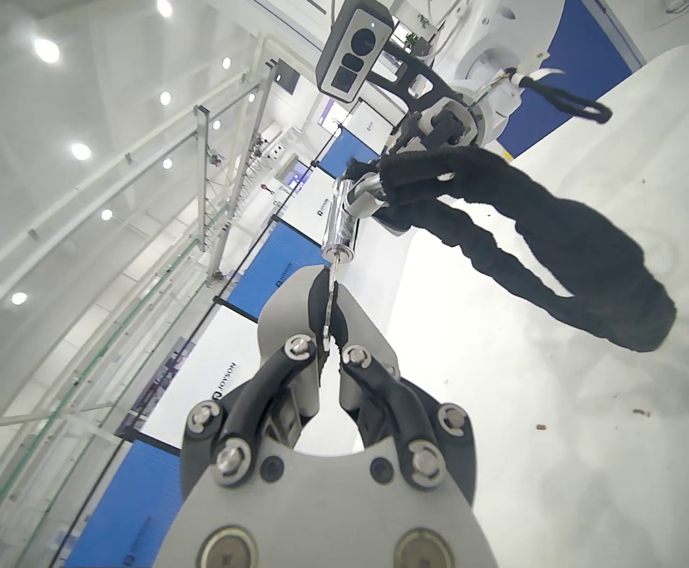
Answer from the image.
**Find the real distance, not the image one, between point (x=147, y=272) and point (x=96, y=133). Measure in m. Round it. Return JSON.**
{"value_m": 2.4}

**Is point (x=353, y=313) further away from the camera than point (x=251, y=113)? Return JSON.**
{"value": false}

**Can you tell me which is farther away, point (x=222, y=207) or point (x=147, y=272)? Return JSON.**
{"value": "point (x=222, y=207)"}

